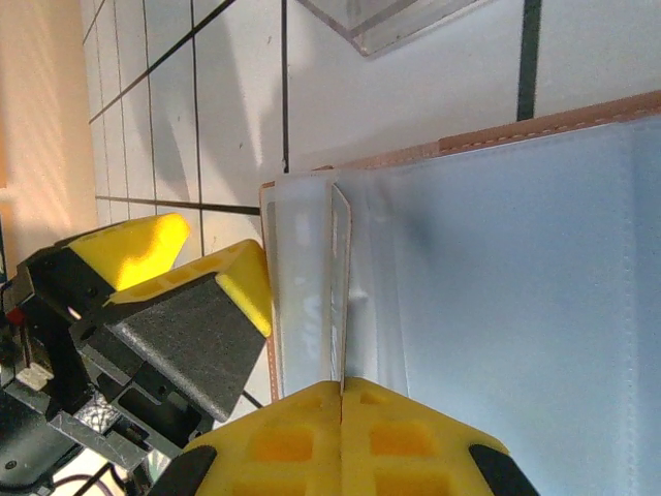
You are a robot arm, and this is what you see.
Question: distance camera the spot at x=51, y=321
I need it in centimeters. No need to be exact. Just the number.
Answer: 18

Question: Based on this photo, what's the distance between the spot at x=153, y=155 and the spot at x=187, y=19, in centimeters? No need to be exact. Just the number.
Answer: 12

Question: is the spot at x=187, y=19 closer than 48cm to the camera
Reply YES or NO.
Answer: YES

